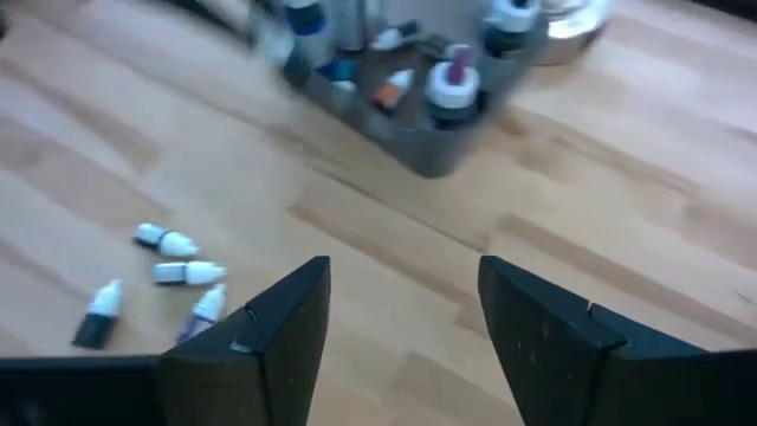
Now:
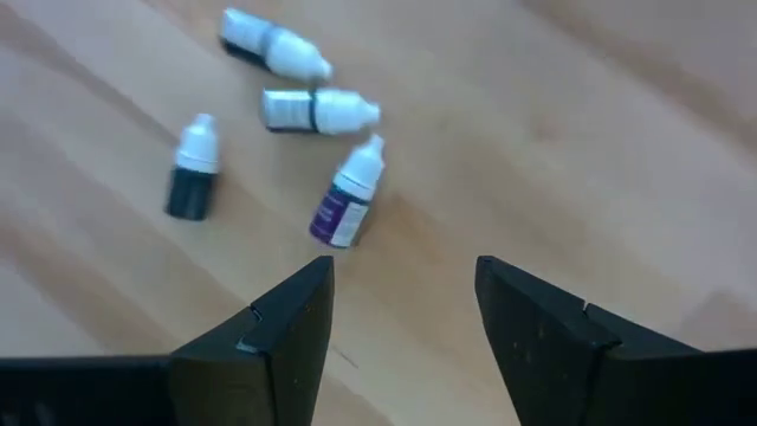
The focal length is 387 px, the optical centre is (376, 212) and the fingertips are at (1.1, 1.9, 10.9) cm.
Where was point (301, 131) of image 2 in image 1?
[175, 284]
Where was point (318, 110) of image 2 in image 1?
[188, 270]
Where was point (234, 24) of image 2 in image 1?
[144, 230]
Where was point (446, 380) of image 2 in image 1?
out of view
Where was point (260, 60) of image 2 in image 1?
[156, 248]
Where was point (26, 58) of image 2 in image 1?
out of view
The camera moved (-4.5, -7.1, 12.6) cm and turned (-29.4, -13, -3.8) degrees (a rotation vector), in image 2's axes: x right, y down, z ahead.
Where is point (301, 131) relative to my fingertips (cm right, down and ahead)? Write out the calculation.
Match in image 1: (175, 284)
Lens distortion: small
Corrected for the turn = (175, 284) rotated by (29.4, 13, 3.8) degrees = (274, 71)
Disparity in y = 71 - 131 = -60 px
Pixels from centre = 71 - 212 = -141 px
Depth = (focal length × move down - pixels from centre × move ahead) / disparity = (387 × (-7.1) - (-141) × 12.6) / (-60) = (-2747.7 - (-1776.6)) / (-60) = -971.1 / (-60) = 16.2 cm
Right of the camera = (x - centre x) × depth / focal length = (301 - 376) × 16.2 / 387 = -3.1 cm
Down from the camera = (y - centre y) × depth / focal length = (131 - 212) × 16.2 / 387 = -3.4 cm
Offset = (right, down, depth) - fingertips = (-3.1, -3.4, 16.2) - (1.1, 1.9, 10.9) = (-4.2, -5.3, 5.3) cm
Would the fingertips close on that exact spot? no
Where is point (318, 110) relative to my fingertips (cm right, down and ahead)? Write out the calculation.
Match in image 1: (188, 270)
Lens distortion: small
Corrected for the turn = (188, 270) rotated by (29.4, 13, 3.8) degrees = (284, 57)
Disparity in y = 57 - 110 = -53 px
Pixels from centre = 57 - 212 = -155 px
Depth = (focal length × move down - pixels from centre × move ahead) / disparity = (387 × (-7.1) - (-155) × 12.6) / (-53) = (-2747.7 - (-1953)) / (-53) = -794.7 / (-53) = 15.0 cm
Right of the camera = (x - centre x) × depth / focal length = (318 - 376) × 15.0 / 387 = -2.2 cm
Down from the camera = (y - centre y) × depth / focal length = (110 - 212) × 15.0 / 387 = -4.0 cm
Offset = (right, down, depth) - fingertips = (-2.2, -4.0, 15.0) - (1.1, 1.9, 10.9) = (-3.3, -5.9, 4.1) cm
Would the fingertips close on that exact spot? no
